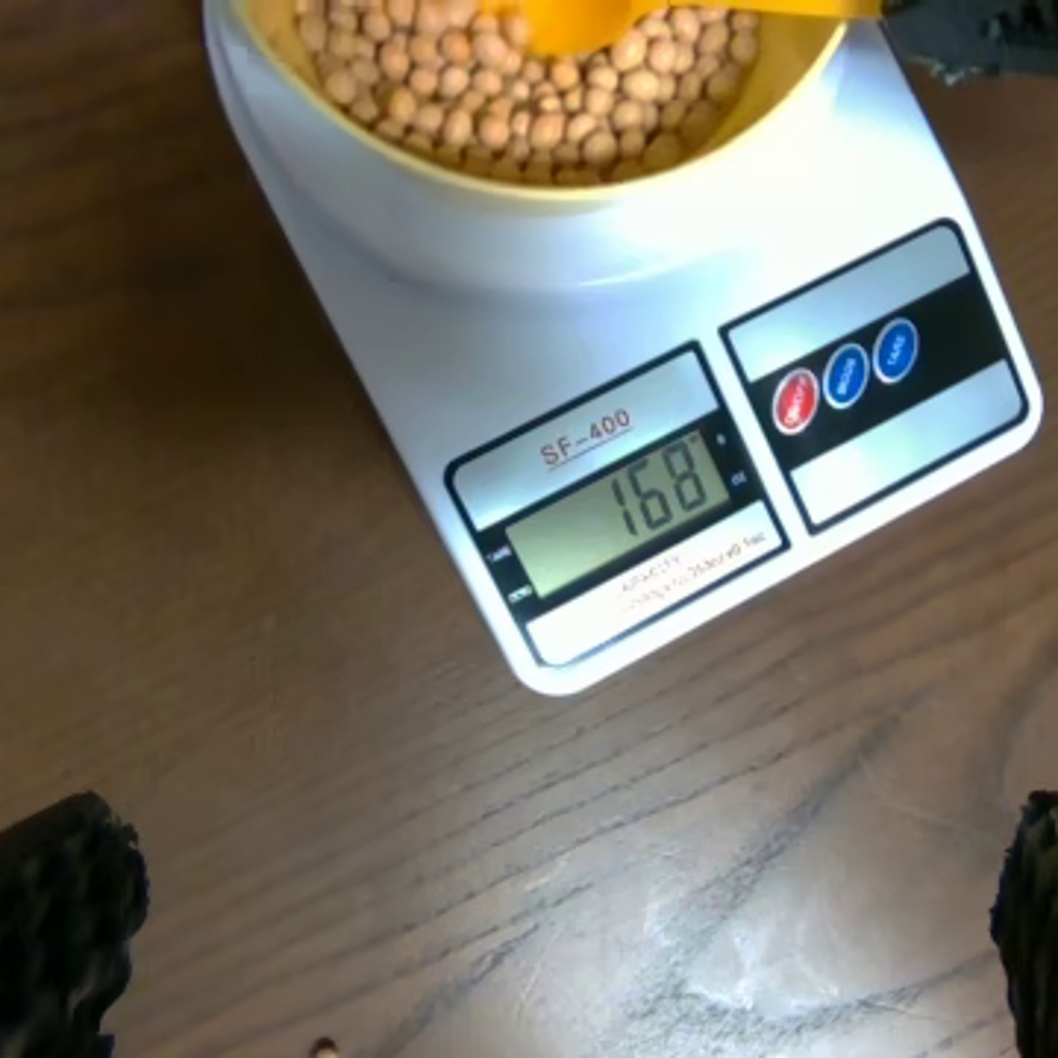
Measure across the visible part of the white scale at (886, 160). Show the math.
True span ~ 15.0 cm
Opposite edges: (357, 365), (909, 89)
Apparent span = sqrt((909 - 357)**2 + (365 - 89)**2) = 617 px
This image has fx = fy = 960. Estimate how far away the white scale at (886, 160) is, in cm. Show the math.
Distance from the camera = focal length * true span / apparent span = 960 * 15.0 / 617 = 23.3 cm
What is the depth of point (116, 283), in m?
0.229
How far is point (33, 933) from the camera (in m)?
0.083
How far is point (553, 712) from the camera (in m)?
0.240
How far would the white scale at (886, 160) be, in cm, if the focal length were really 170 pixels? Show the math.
Distance from the camera = focal length * true span / apparent span = 170 * 15.0 / 617 = 4.1 cm
